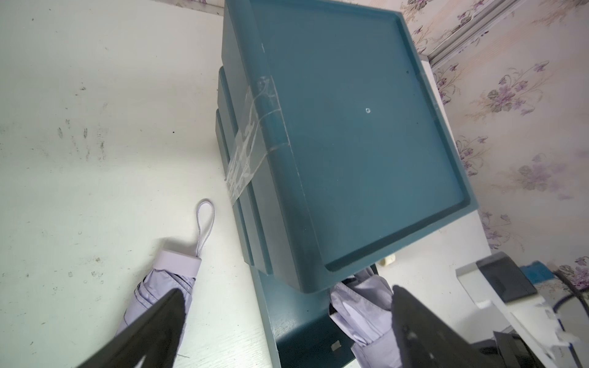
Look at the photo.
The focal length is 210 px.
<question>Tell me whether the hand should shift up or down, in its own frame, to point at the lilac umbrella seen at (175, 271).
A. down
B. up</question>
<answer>A</answer>
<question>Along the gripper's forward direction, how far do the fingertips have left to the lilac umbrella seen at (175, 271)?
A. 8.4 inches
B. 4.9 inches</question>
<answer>B</answer>
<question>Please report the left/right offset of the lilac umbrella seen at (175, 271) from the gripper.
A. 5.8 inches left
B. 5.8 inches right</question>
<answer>A</answer>
